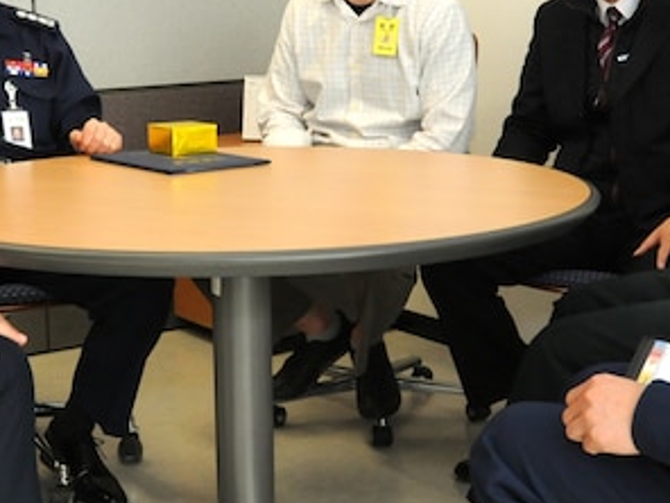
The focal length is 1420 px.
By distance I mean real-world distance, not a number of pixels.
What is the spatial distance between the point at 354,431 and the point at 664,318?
4.17ft

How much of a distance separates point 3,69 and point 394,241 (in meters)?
1.59

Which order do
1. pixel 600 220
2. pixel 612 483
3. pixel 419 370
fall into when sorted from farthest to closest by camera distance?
pixel 419 370 > pixel 600 220 > pixel 612 483

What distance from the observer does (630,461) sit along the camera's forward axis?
1.63m

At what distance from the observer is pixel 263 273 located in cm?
196

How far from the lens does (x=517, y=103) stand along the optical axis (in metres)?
3.44

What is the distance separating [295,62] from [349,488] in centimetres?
112

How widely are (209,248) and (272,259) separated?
3.8 inches

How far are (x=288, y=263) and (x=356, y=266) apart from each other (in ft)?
0.34

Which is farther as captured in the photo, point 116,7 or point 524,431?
point 116,7

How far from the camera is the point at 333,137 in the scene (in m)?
3.57

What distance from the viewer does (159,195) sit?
2.46 m

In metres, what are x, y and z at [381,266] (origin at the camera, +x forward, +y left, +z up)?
(2.03, -0.07, -0.02)

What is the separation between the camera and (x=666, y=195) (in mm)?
3150

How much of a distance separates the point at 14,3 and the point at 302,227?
85.8 inches

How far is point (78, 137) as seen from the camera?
316 centimetres

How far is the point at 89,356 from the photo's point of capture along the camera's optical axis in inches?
123

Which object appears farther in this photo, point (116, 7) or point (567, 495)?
point (116, 7)

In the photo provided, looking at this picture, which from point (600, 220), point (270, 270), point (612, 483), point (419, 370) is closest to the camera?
point (612, 483)

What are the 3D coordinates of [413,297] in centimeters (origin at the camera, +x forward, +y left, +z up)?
(451, -25, -14)

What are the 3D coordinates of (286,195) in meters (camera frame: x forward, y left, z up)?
(2.43, 0.08, 0.10)

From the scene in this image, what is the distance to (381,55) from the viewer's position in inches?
137
